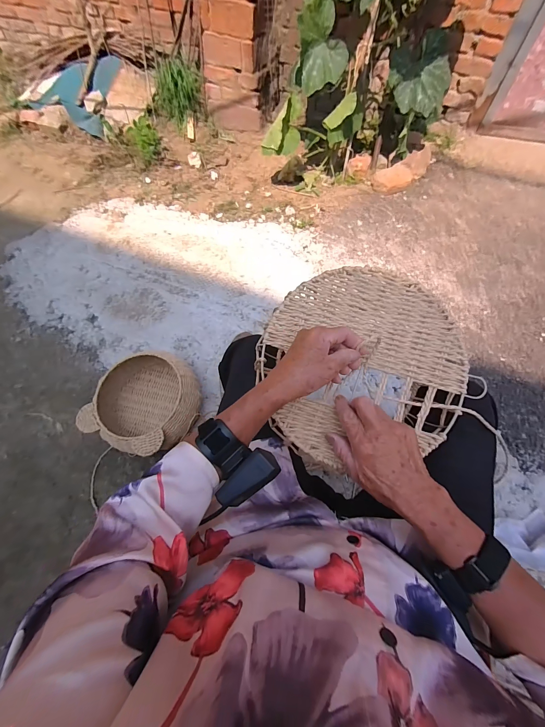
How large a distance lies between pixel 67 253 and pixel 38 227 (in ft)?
1.214

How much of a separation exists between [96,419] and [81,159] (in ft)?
5.749

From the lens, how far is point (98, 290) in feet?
3.922

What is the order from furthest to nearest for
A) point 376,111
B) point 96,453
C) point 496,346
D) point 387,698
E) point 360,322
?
point 376,111
point 496,346
point 96,453
point 360,322
point 387,698

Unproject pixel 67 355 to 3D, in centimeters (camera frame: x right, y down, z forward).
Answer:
(-73.1, -2.9, 104.0)

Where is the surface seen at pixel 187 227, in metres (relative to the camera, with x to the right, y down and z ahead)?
(-0.407, -0.649, 1.390)

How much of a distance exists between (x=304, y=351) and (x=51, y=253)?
143.1 cm

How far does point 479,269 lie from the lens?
1.321m

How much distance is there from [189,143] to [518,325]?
6.745ft

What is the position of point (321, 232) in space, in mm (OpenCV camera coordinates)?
(233, -624, 1390)

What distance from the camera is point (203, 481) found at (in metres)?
0.301

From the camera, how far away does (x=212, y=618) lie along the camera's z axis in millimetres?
221

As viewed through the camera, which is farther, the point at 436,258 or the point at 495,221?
the point at 495,221

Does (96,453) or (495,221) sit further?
(495,221)

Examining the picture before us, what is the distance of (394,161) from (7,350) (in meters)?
2.053

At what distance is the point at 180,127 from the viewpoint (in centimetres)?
186.4

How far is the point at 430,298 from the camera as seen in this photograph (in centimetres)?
41.5

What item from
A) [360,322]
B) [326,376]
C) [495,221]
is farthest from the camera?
[495,221]

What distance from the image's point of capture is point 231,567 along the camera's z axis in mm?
252

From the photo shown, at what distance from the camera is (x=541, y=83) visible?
5.364 feet

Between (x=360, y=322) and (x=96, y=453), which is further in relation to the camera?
(x=96, y=453)

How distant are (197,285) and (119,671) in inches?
46.38

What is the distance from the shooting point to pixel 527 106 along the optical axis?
1.716m
